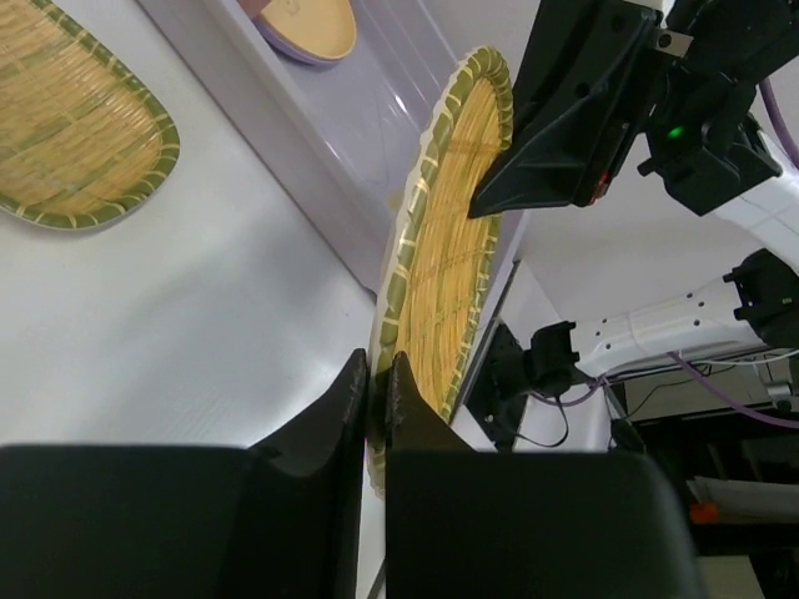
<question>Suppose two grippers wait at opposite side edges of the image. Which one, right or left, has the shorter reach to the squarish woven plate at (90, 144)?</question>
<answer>left</answer>
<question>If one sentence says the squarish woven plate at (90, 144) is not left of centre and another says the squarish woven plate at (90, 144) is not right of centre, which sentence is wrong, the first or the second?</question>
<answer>the first</answer>
